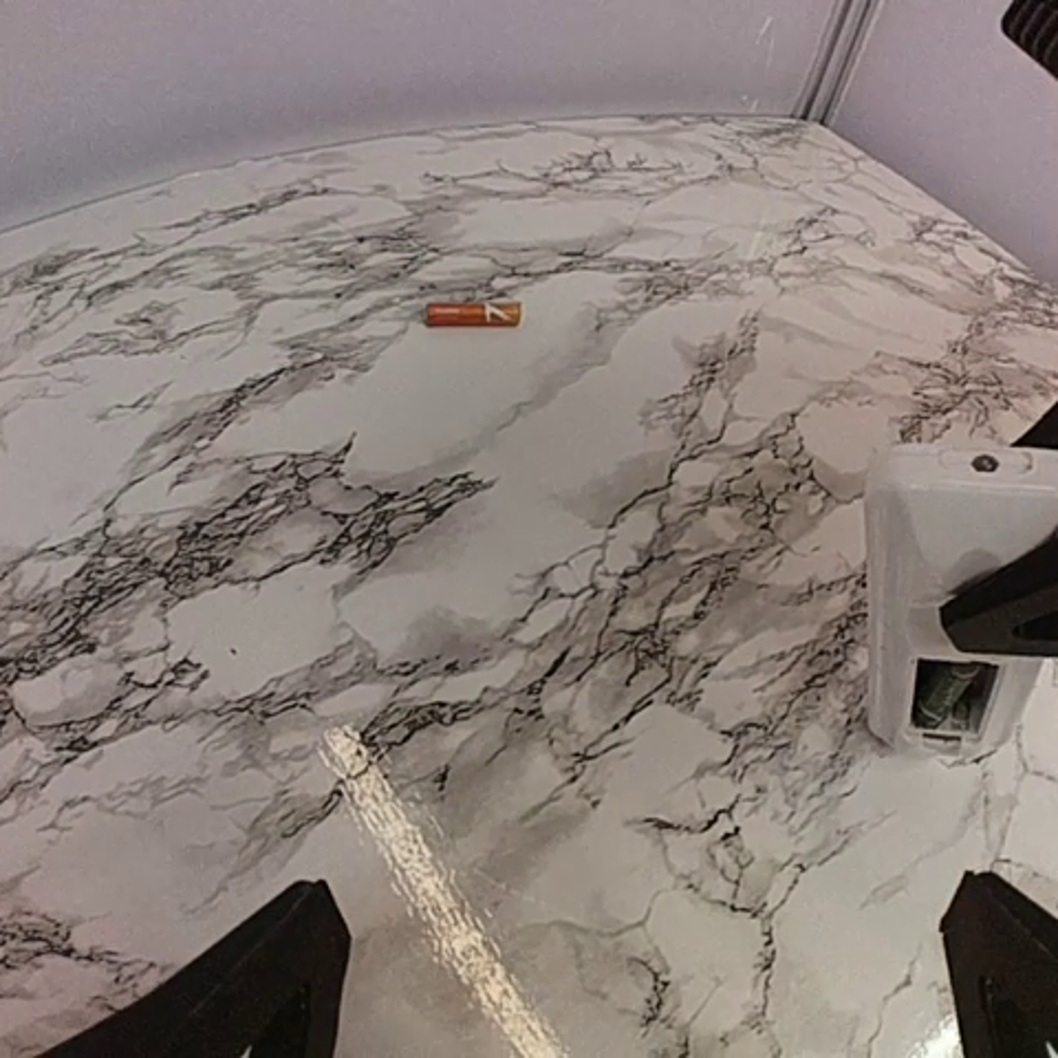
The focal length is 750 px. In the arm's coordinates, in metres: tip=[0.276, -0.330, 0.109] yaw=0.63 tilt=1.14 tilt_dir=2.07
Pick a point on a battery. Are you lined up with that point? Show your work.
Battery: pixel (479, 314)
Going straight down, the gripper lands at: (548, 997)
Error right in the picture ≈ -0.052 m
Error up in the picture ≈ 0.268 m
Picture right, in the arm's axes = (cos(yaw), sin(yaw)) = (cos(0.63), sin(0.63)) = (0.808, 0.589)
Picture up, in the arm's axes = (-sin(yaw), cos(yaw)) = (-0.589, 0.808)
Move = error right * picture right + error up * picture up = -0.052 * (0.808, 0.589) + 0.268 * (-0.589, 0.808) = (-0.200, 0.186) m
New position = tip + move = (0.276, -0.330) + (-0.200, 0.186) = (0.076, -0.144) m
Distance to move = sqrt((-0.200)^2 + 0.186^2) = 0.273 m
Lined up (within 0.02 m)? 0.273 >= 0.02, so no
